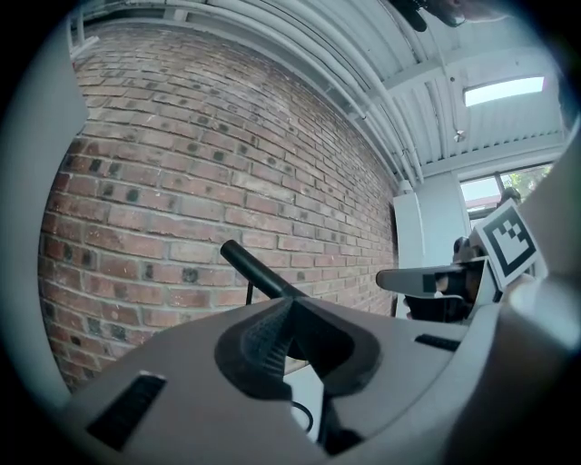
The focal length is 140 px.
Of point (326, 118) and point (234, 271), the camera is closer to point (234, 271).
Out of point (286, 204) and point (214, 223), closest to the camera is point (214, 223).
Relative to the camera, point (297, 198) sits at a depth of 53 centimetres.
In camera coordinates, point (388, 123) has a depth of 99 centimetres.
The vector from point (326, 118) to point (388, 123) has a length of 80 centimetres.
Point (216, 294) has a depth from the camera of 32 centimetres.
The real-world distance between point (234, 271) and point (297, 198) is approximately 35 centimetres.
